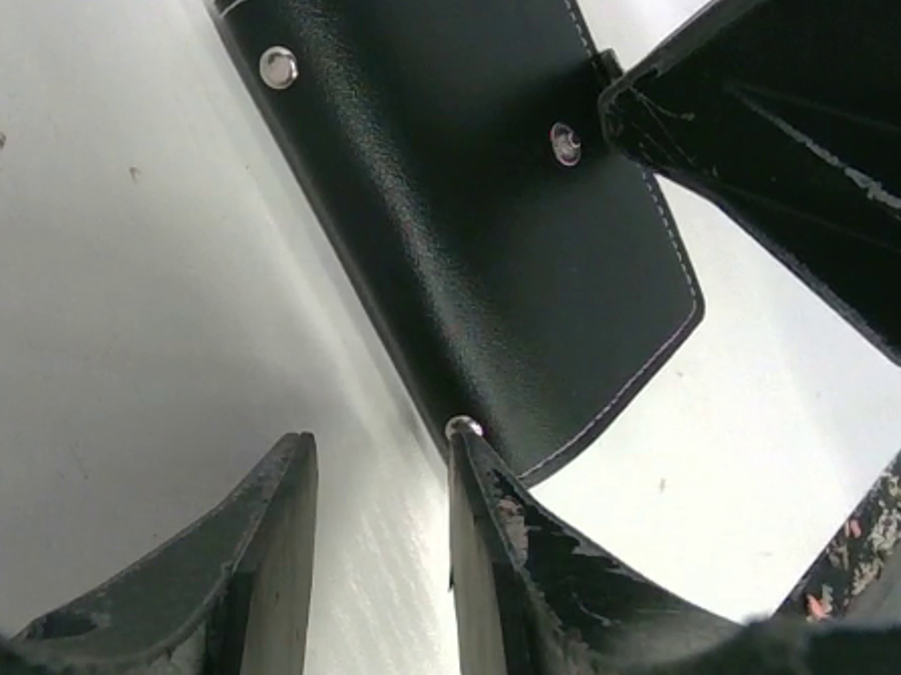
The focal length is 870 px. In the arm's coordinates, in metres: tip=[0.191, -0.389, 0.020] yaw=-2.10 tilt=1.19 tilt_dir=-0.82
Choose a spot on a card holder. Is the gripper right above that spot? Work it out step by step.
Card holder: at (424, 67)
Going straight down, the gripper lands at: (340, 457)
Offset right in the image ~ 0.005 m
Offset up in the image ~ 0.070 m
Image right, in the arm's axes = (cos(yaw), sin(yaw)) = (cos(-2.10), sin(-2.10)) = (-0.505, -0.863)
Image up, in the arm's axes = (-sin(yaw), cos(yaw)) = (0.863, -0.505)
Move = offset right * image right + offset up * image up = 0.005 * (-0.505, -0.863) + 0.070 * (0.863, -0.505) = (0.058, -0.040) m
Goal = tip + move = (0.191, -0.389) + (0.058, -0.040) = (0.249, -0.429) m
Length of the move = sqrt(0.058**2 + (-0.040)**2) = 0.070 m
Lined up (within 0.02 m)? 0.070 >= 0.02, so no
